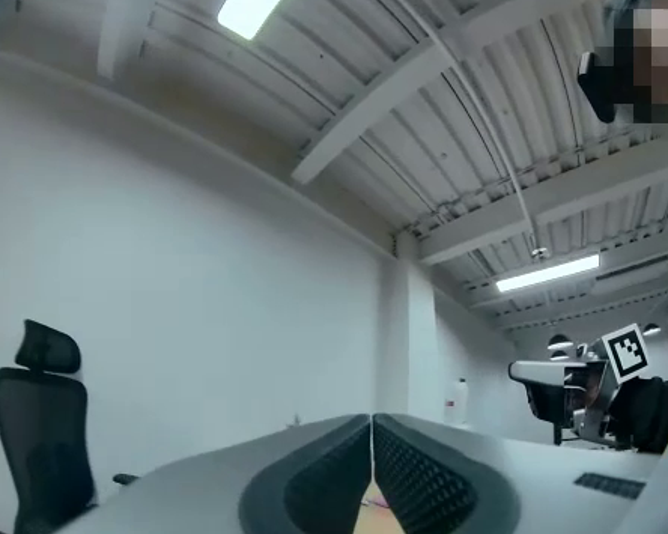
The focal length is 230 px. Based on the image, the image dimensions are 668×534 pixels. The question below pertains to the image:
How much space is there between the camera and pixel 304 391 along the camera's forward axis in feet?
7.662

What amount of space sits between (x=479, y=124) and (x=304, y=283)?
9.791 ft

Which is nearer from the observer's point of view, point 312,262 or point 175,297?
point 175,297

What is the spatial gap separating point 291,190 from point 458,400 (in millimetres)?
4477

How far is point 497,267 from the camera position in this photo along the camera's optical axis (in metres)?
4.918

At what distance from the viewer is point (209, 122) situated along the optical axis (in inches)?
95.73

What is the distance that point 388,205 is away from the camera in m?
3.813

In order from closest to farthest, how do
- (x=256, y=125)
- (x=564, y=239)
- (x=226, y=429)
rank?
1. (x=226, y=429)
2. (x=256, y=125)
3. (x=564, y=239)

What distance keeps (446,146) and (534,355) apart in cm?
847.3

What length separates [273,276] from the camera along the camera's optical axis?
8.698 ft

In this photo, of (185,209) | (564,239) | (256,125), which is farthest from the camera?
(564,239)

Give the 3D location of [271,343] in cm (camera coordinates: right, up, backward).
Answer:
(-69.3, -81.2, -236.8)

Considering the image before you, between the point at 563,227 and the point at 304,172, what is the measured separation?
4.905 m

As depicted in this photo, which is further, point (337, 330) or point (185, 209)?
point (337, 330)

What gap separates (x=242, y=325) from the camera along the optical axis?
225.9cm

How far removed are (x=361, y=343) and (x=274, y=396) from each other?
57.86 inches

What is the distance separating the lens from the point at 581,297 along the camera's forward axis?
491.5 centimetres

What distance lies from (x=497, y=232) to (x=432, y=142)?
1.783 metres

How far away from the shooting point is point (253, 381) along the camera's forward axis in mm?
2084

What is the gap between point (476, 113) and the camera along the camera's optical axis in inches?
86.32

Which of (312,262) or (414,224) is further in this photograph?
(414,224)

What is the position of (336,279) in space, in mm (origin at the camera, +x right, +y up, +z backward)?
(29, -168, -3233)

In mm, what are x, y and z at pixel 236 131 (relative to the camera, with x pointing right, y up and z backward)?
(-1219, 1676, -2633)
